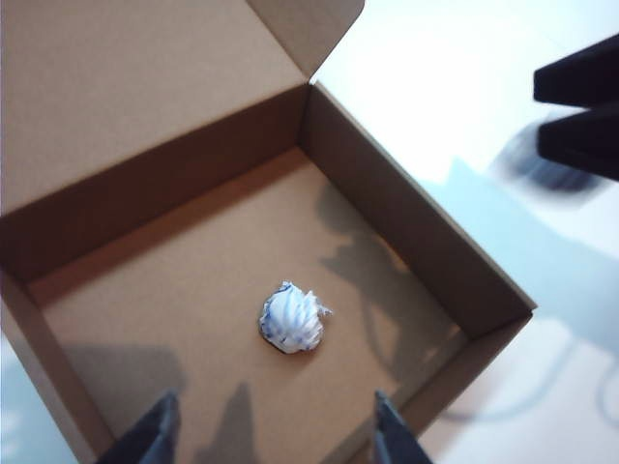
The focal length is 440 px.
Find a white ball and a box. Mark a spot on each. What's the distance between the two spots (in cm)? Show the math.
White ball: pixel (292, 320), depth ≈ 23.8 cm
Box: pixel (291, 127), depth ≈ 30.2 cm
Gap across the image ≈ 12.0 cm
Depth gap = 30.2 - 23.8 = 6.4 cm
Distance = √(gap across the image² + depth gap²) = √(12.0² + 6.4²) = 13.6 cm
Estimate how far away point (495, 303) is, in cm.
24.9
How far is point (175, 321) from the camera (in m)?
0.250
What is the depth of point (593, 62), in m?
0.143
